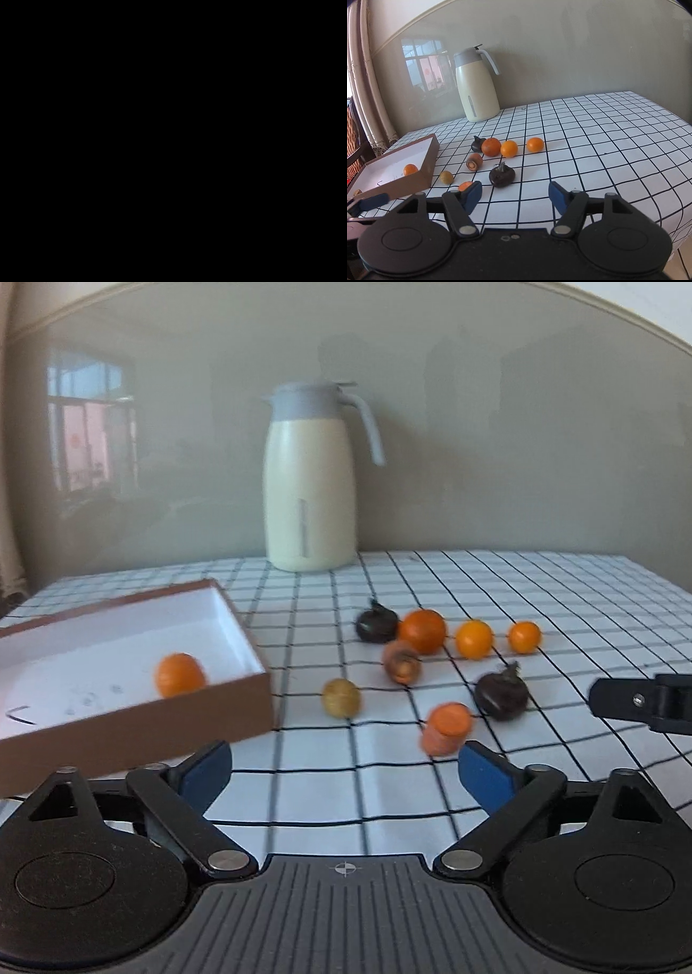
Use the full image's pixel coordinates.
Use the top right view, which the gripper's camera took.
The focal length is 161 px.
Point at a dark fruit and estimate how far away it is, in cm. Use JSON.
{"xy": [501, 176], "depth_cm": 25.2}
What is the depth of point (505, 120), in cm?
51.9
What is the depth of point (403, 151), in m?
0.433
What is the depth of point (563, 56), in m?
0.534
